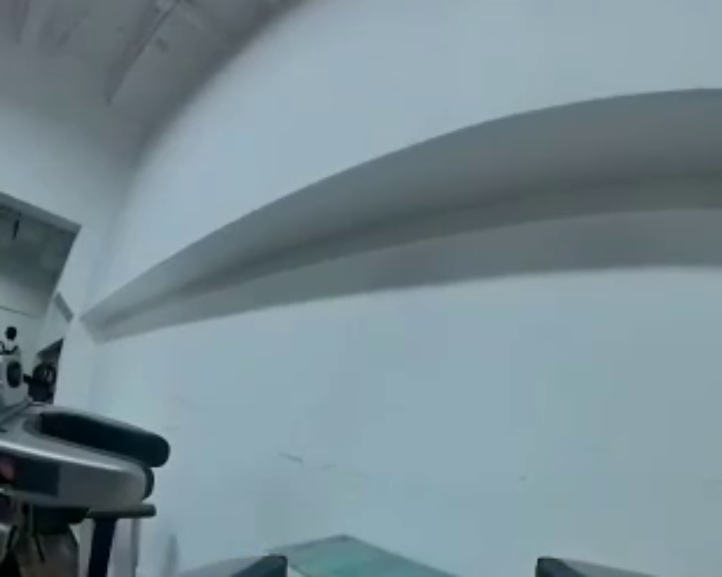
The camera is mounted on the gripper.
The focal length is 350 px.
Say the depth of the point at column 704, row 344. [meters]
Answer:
0.32 m
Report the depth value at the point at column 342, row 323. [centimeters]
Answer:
71 cm
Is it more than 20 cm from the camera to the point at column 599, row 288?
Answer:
yep
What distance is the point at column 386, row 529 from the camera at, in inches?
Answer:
19 in
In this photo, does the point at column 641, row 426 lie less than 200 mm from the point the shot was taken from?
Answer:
nope
